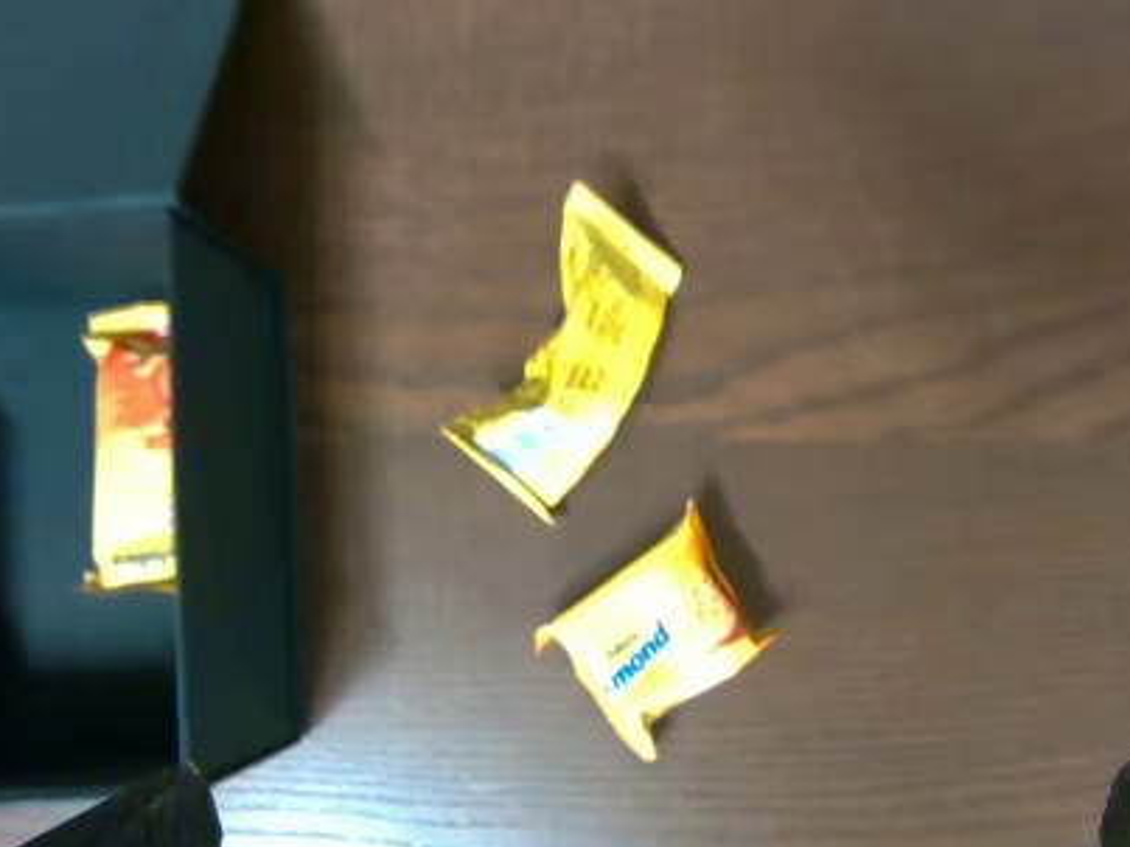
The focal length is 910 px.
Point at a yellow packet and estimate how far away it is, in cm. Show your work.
Position in the image: (534, 436)
Opposite edges: (502, 481), (636, 231)
Apparent size = √((636 − 502)² + (481 − 231)²) = 284 px
Actual size ≈ 10.5 cm
Depth = focal length × actual size ÷ apparent size = 910 × 10.5 ÷ 284 = 33.6 cm
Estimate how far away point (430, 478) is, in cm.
35.1
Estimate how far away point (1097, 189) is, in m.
0.352
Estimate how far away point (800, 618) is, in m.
0.344
